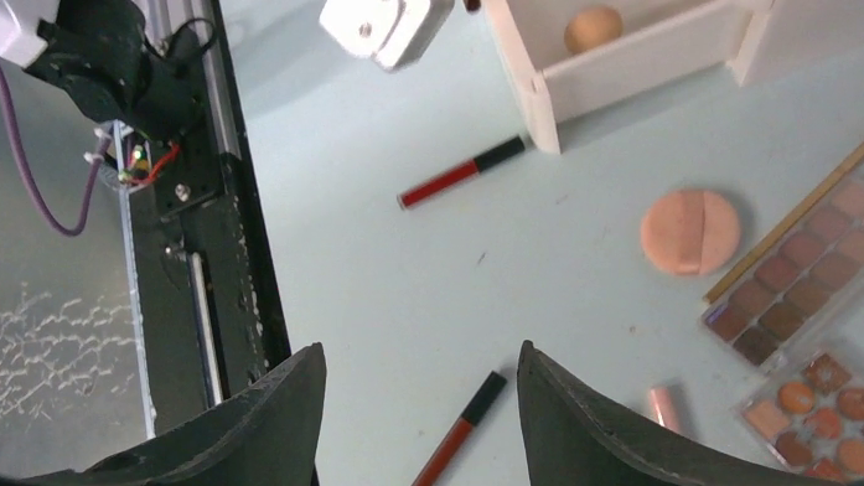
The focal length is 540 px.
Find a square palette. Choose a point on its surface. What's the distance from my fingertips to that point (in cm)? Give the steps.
Where the fingertips would meet: pixel (418, 358), depth ≈ 14.9 cm
Square palette: pixel (859, 226), depth ≈ 31.9 cm
Forward = object depth - fingertip depth = 31.9 - 14.9 = 17.0 cm
Right of the fingertips ≈ 26.4 cm
Down from the fingertips ≈ -6.0 cm
Distance = √(forward² + right² + down²) = √(17.0² + 26.4² + (-6.0)²) = 32.0 cm
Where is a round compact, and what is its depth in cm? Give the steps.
Location: (692, 228)
Opposite edges: (690, 190), (690, 274)
Span in the image = 274 - 190 = 84 px
True span ≈ 5.6 cm
Depth = focal length × true span / span in the image = 540 × 5.6 / 84 = 36.0 cm
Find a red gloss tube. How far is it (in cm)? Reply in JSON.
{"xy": [469, 420], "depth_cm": 36.1}
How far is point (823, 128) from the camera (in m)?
0.340
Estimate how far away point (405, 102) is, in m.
0.445
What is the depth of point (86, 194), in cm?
51.2
